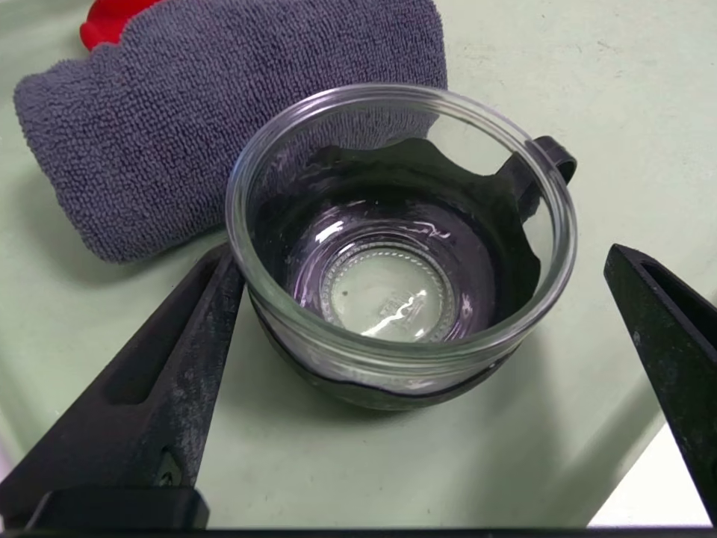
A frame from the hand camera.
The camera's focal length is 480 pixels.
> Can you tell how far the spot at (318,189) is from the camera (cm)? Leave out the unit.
13.2
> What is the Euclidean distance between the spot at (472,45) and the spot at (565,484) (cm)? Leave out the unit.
18.4
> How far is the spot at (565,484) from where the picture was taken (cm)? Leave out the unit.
12.1
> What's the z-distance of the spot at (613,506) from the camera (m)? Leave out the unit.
0.120
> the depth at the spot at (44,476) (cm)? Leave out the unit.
6.4
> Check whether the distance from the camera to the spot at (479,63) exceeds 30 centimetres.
no
